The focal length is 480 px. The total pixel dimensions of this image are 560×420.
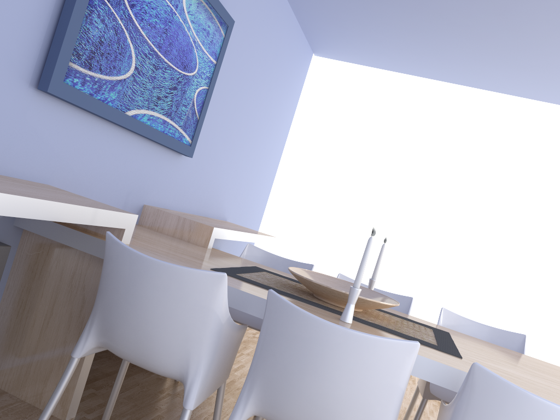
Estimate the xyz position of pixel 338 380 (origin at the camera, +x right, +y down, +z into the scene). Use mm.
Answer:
(156, 453, 1291)

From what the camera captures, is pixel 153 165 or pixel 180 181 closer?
pixel 153 165

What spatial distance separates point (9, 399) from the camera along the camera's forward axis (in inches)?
75.1

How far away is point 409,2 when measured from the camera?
337 centimetres

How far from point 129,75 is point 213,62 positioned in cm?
80

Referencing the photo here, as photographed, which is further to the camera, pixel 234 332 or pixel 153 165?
pixel 153 165

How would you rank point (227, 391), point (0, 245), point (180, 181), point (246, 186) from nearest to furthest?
point (0, 245)
point (227, 391)
point (180, 181)
point (246, 186)

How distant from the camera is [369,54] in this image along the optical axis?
4510 millimetres

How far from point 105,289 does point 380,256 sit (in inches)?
54.1

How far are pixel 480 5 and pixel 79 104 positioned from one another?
8.44 ft

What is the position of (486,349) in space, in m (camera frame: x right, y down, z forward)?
(0.89, 0.60, 2.10)

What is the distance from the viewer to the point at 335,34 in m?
4.29

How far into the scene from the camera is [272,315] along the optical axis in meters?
1.39

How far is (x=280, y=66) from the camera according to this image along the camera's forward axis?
13.7ft

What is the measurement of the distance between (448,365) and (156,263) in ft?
3.08

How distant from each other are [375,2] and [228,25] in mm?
1197

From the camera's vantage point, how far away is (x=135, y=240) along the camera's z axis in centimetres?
209

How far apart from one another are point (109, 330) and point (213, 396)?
1.18m

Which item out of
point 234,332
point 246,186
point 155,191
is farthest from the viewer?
point 246,186

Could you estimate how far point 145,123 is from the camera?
8.13 ft

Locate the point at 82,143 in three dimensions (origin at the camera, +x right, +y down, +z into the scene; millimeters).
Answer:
(-893, -303, 2197)

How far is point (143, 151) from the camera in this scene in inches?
104

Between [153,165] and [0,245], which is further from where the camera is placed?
[153,165]
